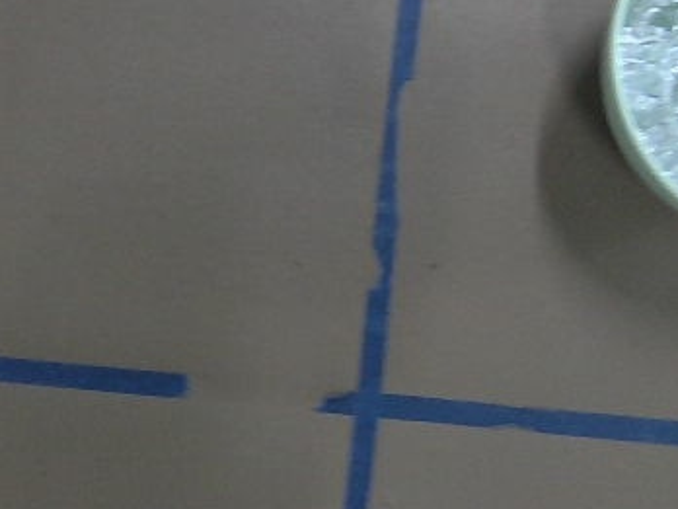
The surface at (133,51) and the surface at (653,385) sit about 251 mm from each other.
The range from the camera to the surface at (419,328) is 366 mm.
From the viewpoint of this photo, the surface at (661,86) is 340 mm away.
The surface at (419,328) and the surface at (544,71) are 119 mm apart.
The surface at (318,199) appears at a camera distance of 367 mm.
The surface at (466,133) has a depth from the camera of 372 mm.
